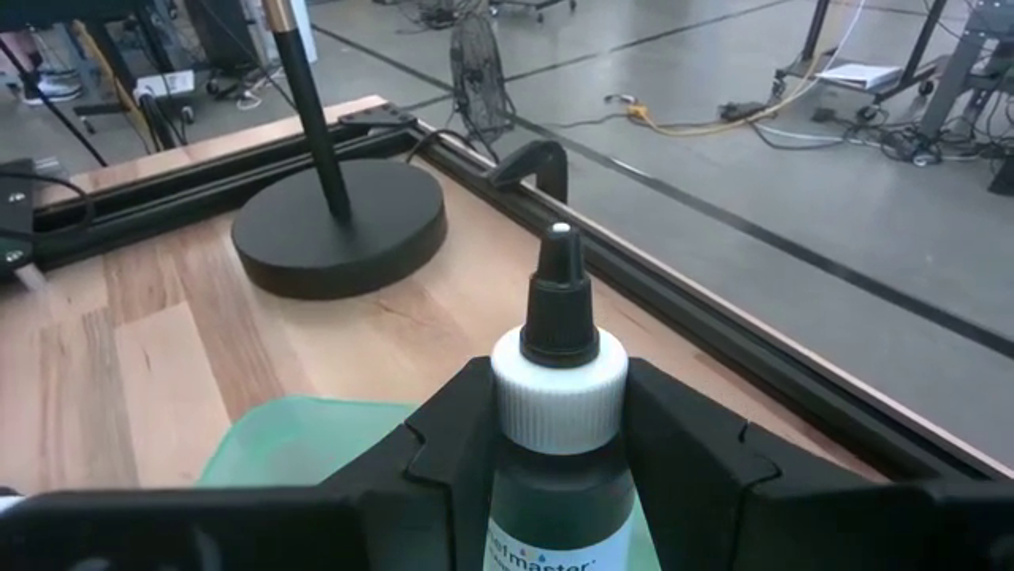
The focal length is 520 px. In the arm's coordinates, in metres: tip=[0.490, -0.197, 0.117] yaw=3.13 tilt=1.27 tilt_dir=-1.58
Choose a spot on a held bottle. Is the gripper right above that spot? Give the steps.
Held bottle: pixel (558, 429)
Where the gripper would land: (558, 376)
Offset right in the image: about -0.002 m
Offset up in the image: about -0.017 m
Image right, in the arm's axes = (cos(yaw), sin(yaw)) = (cos(3.13), sin(3.13)) = (-1.000, 0.012)
Image up, in the arm's axes = (-sin(yaw), cos(yaw)) = (-0.012, -1.000)
Move = offset right * image right + offset up * image up = -0.002 * (-1.000, 0.012) + (-0.017) * (-0.012, -1.000) = (0.002, 0.017) m
New position = tip + move = (0.490, -0.197) + (0.002, 0.017) = (0.492, -0.180) m
Length of the move = sqrt(0.002^2 + 0.017^2) = 0.017 m
Lined up (within 0.02 m)? 0.017 < 0.02, so yes
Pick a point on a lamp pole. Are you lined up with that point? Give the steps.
Lamp pole: pixel (309, 102)
Where the gripper would land: (558, 376)
Offset right in the image: about -0.136 m
Offset up in the image: about 0.253 m
Image right, in the arm's axes = (cos(yaw), sin(yaw)) = (cos(3.13), sin(3.13)) = (-1.000, 0.012)
Image up, in the arm's axes = (-sin(yaw), cos(yaw)) = (-0.012, -1.000)
Move = offset right * image right + offset up * image up = -0.136 * (-1.000, 0.012) + 0.253 * (-0.012, -1.000) = (0.133, -0.255) m
New position = tip + move = (0.490, -0.197) + (0.133, -0.255) = (0.623, -0.452) m
Length of the move = sqrt(0.133^2 + (-0.255)^2) = 0.288 m
Lined up (within 0.02 m)? 0.288 >= 0.02, so no
